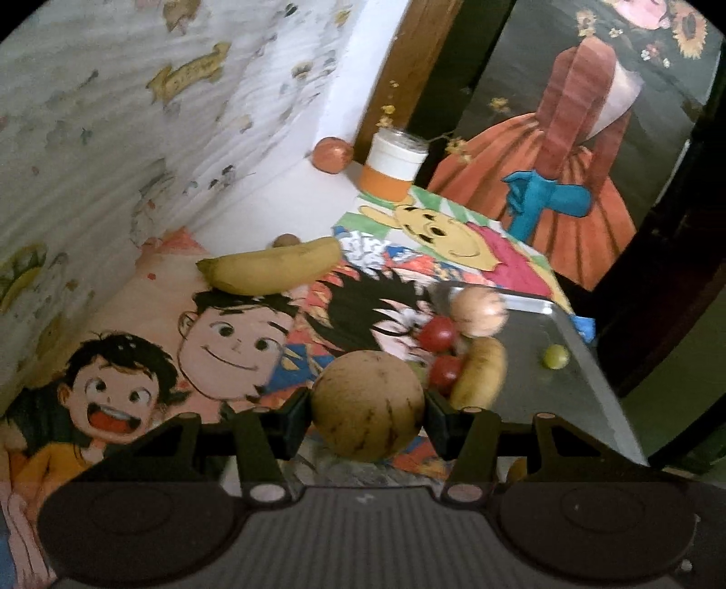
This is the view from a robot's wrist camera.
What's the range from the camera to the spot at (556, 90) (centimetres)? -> Roughly 55.9 centimetres.
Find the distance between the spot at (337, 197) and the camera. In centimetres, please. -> I'd estimate 45.4 centimetres.
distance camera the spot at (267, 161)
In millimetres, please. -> About 391 millimetres from the camera.
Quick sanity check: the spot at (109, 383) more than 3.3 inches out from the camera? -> yes
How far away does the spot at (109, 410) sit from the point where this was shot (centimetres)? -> Roughly 14.5 centimetres from the viewpoint.
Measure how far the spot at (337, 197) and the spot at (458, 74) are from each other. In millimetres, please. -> Close to 472 millimetres.
